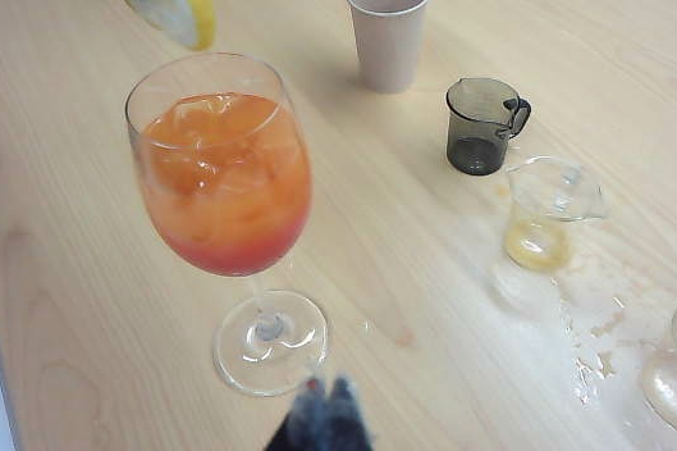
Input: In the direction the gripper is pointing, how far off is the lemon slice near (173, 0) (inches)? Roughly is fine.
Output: 6
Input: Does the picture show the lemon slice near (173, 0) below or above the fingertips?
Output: above
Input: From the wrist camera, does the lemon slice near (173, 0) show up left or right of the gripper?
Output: left
